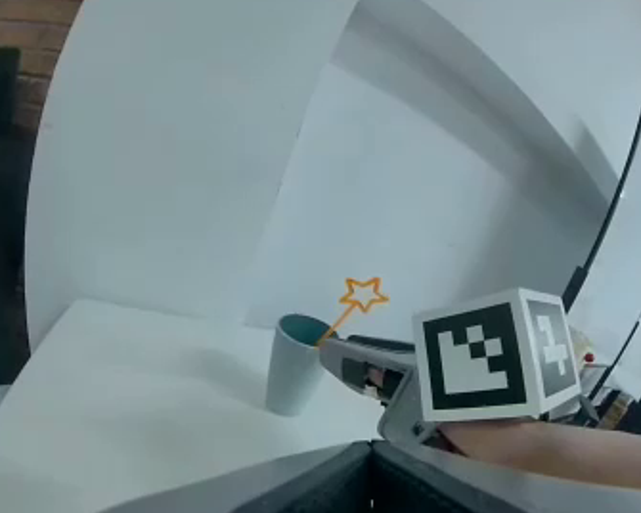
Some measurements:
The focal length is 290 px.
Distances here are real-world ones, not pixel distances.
Calculate the distance from point 435,138 to point 456,64. -> 20.1 cm.
distance camera the cup @ 299,364 -> 31.2 cm.
So how far away from us is point 259,385 in this picture? -> 38.5 cm.
Give the depth of point 435,138 relative to the camera. -> 72.2 cm.
Ranking point 391,464 and point 456,64 by distance from the camera, which comes out farther? -> Point 456,64.
